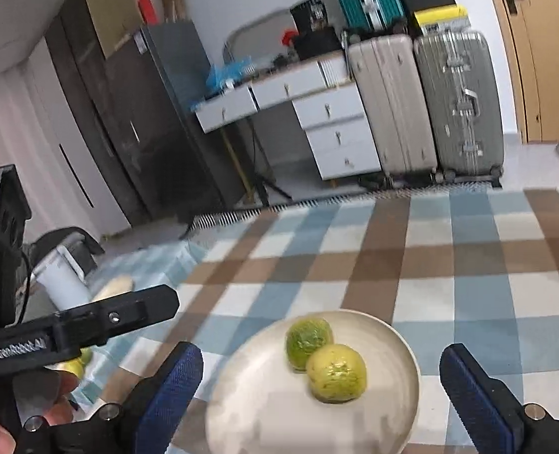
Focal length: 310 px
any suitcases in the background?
Yes, there are suitcases standing at the back.
Can you tell how far point (387,166) is from the camera?
1.6 m.
From the camera's point of view, which is nearer: point (404,128) or point (418,325)?
Point (418,325).
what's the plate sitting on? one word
Tablecloth
the plate @ (267,435) vs point (388,76), which is further away
Point (388,76).
Tell me the distance between the plate @ (267,435) and point (388,76).
1.5 m.
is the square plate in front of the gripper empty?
The plate is round, and it isn't empty.
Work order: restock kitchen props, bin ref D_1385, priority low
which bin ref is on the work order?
Bin ref D_1385
